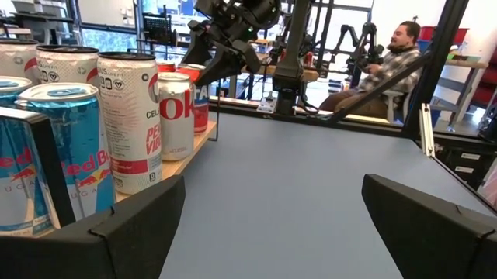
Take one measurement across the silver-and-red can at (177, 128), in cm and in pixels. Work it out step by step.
Real size ~ 12.3 cm
Edges: (175, 73), (179, 160)
Apparent size = sqrt((179 - 175)**2 + (160 - 73)**2) = 87 px
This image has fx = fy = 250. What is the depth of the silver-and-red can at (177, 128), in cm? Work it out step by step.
Distance = focal length * real size / apparent size = 250 * 12.3 / 87 = 35.3 cm
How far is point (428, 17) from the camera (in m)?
3.87
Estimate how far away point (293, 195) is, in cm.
41.5
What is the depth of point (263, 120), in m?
0.76
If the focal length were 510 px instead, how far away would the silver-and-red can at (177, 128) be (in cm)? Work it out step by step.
Distance = focal length * real size / apparent size = 510 * 12.3 / 87 = 72.1 cm
